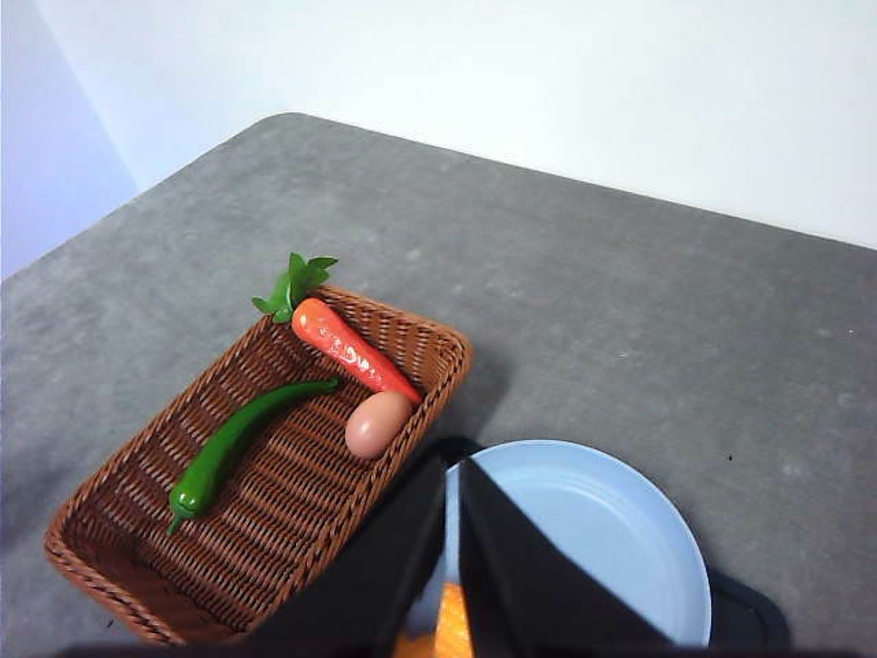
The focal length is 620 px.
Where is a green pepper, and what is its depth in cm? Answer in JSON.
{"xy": [235, 444], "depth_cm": 49.0}
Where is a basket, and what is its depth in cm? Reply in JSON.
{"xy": [125, 562], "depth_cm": 44.6}
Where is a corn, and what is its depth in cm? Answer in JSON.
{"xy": [451, 639], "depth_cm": 36.5}
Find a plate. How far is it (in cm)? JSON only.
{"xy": [603, 536], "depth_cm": 42.6}
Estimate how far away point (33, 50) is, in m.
1.125
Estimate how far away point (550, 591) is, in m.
0.074
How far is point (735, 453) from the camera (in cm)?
47.1
